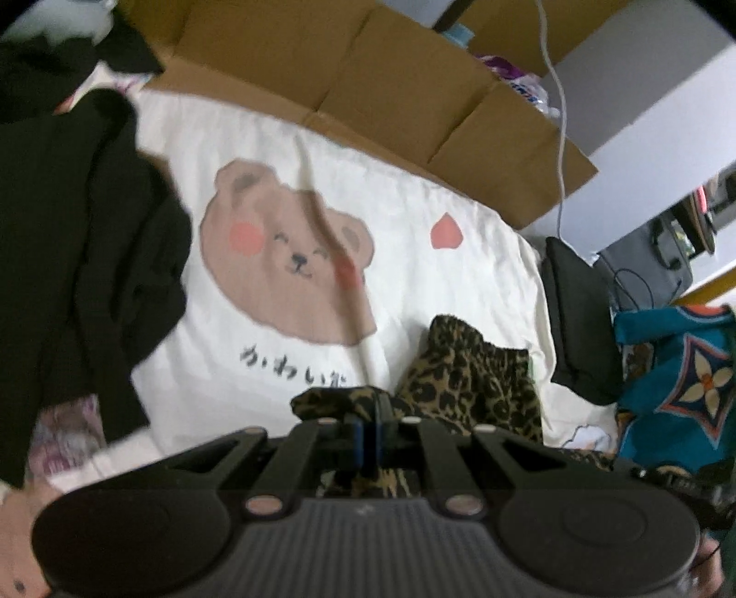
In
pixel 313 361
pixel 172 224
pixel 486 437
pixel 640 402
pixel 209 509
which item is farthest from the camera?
pixel 640 402

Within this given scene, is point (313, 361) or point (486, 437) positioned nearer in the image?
point (486, 437)

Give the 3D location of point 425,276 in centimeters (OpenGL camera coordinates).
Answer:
(6.7, 5.7, -39.0)

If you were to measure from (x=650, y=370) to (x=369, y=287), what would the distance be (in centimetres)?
64.9

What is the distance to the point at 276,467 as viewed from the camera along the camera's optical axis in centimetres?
7.3

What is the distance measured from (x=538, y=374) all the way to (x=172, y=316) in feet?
1.45

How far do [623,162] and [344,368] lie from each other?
0.68m

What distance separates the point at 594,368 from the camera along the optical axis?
1.604 feet

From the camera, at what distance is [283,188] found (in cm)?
32.4

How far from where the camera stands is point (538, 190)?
50.0cm

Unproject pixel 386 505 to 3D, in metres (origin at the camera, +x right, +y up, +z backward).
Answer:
(0.003, -0.036, -0.060)

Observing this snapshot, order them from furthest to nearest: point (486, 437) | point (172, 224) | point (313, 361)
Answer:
point (313, 361), point (172, 224), point (486, 437)

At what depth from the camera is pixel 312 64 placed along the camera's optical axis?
0.38m

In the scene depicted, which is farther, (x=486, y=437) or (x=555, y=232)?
(x=555, y=232)

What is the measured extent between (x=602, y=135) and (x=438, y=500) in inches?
27.33

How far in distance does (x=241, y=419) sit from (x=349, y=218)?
0.773ft

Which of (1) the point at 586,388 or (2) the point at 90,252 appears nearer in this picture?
(2) the point at 90,252

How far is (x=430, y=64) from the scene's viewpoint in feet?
1.24

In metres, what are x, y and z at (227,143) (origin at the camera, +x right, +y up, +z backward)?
(-0.154, 0.197, -0.305)

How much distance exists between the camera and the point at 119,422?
177 mm

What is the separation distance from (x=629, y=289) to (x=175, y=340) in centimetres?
99.0

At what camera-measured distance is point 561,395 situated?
0.43 metres

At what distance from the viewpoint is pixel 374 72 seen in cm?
39.8
